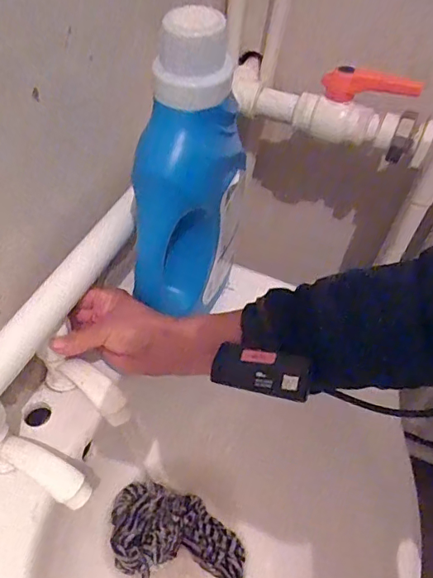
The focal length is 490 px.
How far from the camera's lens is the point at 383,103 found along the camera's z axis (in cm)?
67.7

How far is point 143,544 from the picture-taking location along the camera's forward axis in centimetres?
44.2

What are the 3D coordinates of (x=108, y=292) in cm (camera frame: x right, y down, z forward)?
(-9.7, 0.5, 43.4)

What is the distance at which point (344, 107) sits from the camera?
24.18 inches

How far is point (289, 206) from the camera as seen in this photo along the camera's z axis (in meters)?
0.819

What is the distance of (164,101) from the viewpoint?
38.7 centimetres

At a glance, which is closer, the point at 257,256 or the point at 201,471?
the point at 201,471

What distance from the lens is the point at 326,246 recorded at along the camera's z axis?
86.8 centimetres

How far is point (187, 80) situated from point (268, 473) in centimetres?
37.8

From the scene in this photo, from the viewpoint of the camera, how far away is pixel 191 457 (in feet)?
1.722

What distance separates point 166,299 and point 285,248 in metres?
0.463

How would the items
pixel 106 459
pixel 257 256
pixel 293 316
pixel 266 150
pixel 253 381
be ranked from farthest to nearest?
1. pixel 257 256
2. pixel 266 150
3. pixel 106 459
4. pixel 293 316
5. pixel 253 381

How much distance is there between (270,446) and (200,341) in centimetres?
19.1

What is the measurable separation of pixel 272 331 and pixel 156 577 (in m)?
0.282

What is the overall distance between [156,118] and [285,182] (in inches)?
16.00

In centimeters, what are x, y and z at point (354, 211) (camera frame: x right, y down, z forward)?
(20.0, -10.6, 77.9)

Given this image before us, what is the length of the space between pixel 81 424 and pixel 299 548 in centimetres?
25.0

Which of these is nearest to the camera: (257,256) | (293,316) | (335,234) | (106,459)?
(293,316)

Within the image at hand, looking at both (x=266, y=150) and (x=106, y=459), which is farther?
(x=266, y=150)

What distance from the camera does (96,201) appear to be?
538 mm

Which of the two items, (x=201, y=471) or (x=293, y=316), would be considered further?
(x=201, y=471)

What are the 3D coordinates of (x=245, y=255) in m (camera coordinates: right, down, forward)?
(0.050, -0.056, 0.951)

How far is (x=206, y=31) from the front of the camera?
0.355 m
